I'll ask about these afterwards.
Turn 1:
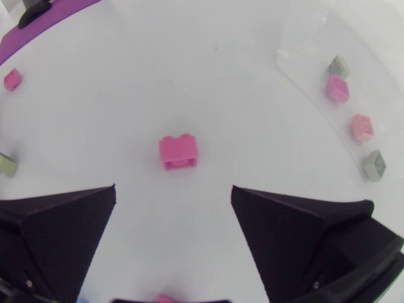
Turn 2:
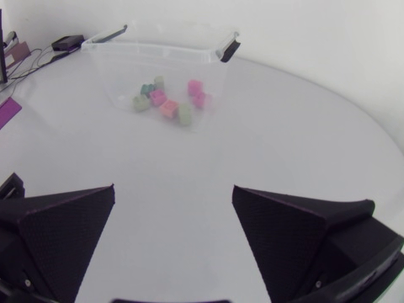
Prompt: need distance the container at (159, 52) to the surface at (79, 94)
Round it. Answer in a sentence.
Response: The distance of the container at (159, 52) from the surface at (79, 94) is about 38 cm.

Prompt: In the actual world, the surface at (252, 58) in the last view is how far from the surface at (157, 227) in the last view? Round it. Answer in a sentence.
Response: Going straight from the surface at (252, 58) in the last view to the surface at (157, 227) in the last view covers 61 cm.

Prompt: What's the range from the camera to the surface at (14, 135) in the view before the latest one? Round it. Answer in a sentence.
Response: Seen from the camera, the surface at (14, 135) in the view before the latest one lies at a depth of 17 cm.

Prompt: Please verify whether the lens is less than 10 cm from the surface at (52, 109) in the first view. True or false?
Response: false

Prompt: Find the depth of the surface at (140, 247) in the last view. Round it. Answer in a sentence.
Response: The camera is separated from the surface at (140, 247) in the last view by 24 cm.

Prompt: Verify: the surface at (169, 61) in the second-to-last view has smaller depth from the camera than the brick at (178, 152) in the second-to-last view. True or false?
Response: false

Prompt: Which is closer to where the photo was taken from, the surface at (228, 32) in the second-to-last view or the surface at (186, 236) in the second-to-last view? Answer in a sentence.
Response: Looking at the surface at (228, 32) in the second-to-last view and the surface at (186, 236) in the second-to-last view, what sits nearer the lens is the surface at (186, 236) in the second-to-last view.

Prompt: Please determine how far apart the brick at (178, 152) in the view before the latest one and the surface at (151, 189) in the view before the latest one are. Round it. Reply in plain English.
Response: Straight-line distance, the brick at (178, 152) in the view before the latest one to the surface at (151, 189) in the view before the latest one: 5 cm.

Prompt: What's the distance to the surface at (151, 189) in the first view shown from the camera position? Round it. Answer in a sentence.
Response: The camera sees the surface at (151, 189) in the first view shown at a depth of 17 cm.

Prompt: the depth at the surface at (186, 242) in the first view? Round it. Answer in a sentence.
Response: The z-distance from the camera to the surface at (186, 242) in the first view is 16 cm.

